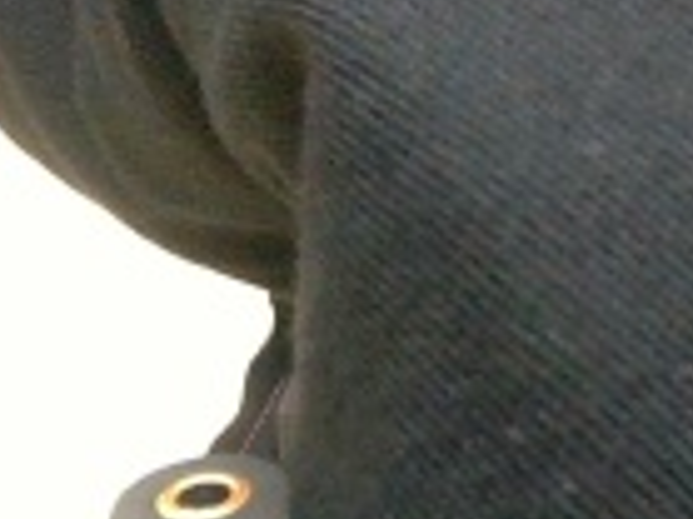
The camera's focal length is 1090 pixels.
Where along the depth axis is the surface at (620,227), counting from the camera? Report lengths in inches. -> roughly 2.3 inches
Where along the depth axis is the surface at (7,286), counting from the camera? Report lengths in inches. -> roughly 12.2 inches
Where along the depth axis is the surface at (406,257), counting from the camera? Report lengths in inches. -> roughly 2.5 inches
